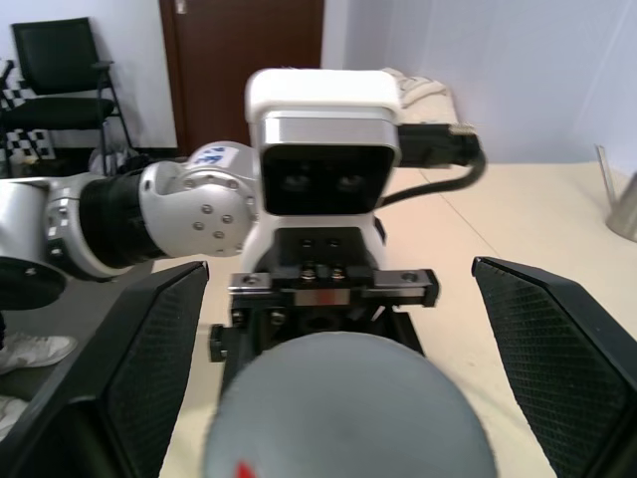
Is it the surface at column 349, row 434 or the surface at column 503, row 263 that's closer to the camera?
The surface at column 349, row 434.

Is it the surface at column 145, row 204 or the lid at column 348, row 407 that's closer to the camera?
The lid at column 348, row 407.

Is it the surface at column 201, row 292 or the surface at column 248, row 285 that's closer to the camera?
The surface at column 201, row 292.

Guess how far the surface at column 259, row 364 is from the lens. Give it in millimetres.
81 millimetres.

Quick one: depth of the surface at column 485, row 452 in millimetres?
67 millimetres.

